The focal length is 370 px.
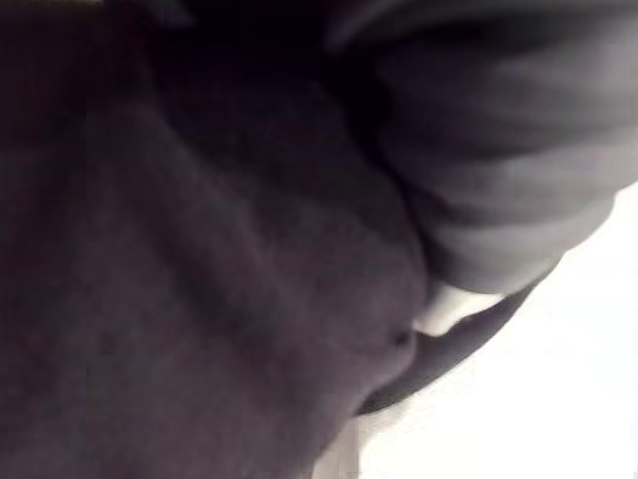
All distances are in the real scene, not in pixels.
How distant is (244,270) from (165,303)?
0.045ft

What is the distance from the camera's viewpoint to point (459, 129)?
0.06 metres

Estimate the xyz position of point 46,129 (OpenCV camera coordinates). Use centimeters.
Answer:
(-4.6, -1.9, 6.6)

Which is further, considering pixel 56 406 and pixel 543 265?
pixel 543 265

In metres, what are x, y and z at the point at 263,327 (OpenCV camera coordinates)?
(-0.010, 0.015, 0.064)

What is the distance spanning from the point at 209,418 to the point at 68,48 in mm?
69

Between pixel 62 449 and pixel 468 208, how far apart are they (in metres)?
0.07

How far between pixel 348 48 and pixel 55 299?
61 mm

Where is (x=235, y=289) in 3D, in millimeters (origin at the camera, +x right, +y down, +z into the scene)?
(-14, 9, 63)

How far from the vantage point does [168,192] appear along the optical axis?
0.06 meters

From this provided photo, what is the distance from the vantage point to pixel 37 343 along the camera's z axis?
5.2 cm

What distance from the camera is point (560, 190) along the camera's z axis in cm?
6.5

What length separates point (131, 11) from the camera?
0.08m

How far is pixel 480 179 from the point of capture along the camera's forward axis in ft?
0.21

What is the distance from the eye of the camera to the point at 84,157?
6.4cm

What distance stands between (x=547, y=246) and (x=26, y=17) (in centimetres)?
10.6

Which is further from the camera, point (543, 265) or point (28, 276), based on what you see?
point (543, 265)

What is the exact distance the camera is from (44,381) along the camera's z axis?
51 millimetres

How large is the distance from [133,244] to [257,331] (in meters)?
0.03

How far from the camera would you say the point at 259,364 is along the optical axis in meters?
0.06

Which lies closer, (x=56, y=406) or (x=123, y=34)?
(x=56, y=406)
